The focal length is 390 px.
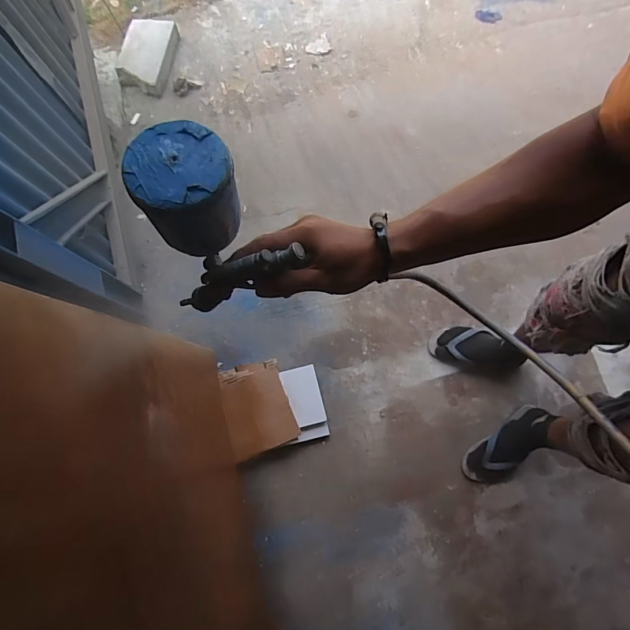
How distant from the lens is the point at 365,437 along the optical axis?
3.523ft

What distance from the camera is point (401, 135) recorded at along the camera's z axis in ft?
4.812

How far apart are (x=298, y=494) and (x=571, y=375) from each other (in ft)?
2.727

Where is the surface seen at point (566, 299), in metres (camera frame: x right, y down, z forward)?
(0.425, -0.025, 0.679)

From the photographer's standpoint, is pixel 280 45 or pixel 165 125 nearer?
pixel 165 125

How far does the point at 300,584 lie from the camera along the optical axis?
1002 mm

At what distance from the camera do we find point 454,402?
3.597 feet

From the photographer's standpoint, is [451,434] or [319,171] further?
[319,171]

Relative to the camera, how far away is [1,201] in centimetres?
71.6

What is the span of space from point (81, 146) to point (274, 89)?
2.993 feet

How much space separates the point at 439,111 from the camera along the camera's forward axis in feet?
5.012

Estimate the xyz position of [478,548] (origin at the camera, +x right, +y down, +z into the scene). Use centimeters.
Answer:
(41.8, 59.7, 102.2)

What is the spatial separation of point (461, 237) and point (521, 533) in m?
0.994

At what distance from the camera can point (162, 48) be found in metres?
1.815

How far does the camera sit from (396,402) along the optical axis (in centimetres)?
109.6

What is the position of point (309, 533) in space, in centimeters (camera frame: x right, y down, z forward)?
(-1.4, 57.3, 103.8)

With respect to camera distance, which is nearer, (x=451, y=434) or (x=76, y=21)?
(x=451, y=434)

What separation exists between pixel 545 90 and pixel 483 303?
93.8 cm

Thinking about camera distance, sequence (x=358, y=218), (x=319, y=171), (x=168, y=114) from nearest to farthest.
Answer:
(x=358, y=218) < (x=319, y=171) < (x=168, y=114)

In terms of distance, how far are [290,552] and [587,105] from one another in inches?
68.65

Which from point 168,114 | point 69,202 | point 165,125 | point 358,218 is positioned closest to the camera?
point 165,125

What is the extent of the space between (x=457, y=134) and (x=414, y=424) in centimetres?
103.7

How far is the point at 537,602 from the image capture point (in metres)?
1.001
